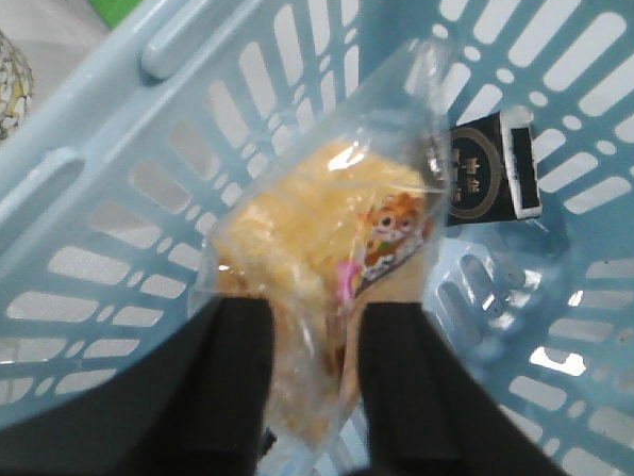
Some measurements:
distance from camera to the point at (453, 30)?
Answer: It's roughly 24.1 cm from the lens.
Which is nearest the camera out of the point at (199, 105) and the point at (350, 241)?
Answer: Pretty sure it's the point at (350, 241).
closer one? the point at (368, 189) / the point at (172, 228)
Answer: Looks like the point at (368, 189).
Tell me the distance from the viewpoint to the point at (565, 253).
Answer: 31.4 cm from the camera.
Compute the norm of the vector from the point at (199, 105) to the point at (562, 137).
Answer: I get 17.6 cm.
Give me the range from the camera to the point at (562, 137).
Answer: Roughly 25.4 cm.
